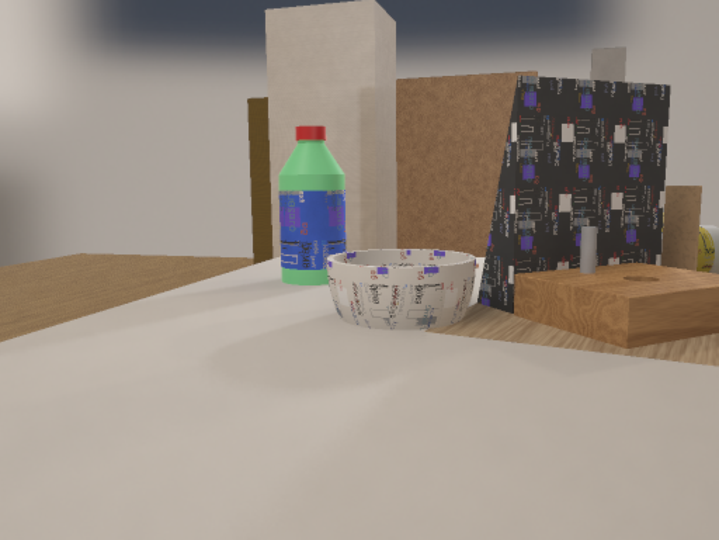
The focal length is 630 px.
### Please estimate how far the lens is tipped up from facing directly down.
82°.

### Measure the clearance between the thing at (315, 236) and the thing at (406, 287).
10 centimetres.

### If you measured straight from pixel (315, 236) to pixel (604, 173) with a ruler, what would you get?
26 centimetres.

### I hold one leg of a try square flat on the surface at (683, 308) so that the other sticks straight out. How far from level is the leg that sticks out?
0°.

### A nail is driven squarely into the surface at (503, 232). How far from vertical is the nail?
90°.

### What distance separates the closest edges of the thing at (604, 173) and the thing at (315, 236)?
16 centimetres.

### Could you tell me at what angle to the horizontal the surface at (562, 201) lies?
90°.

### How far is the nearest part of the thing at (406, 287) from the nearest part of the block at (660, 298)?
3 centimetres.

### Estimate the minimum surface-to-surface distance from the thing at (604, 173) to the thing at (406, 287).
2 centimetres.

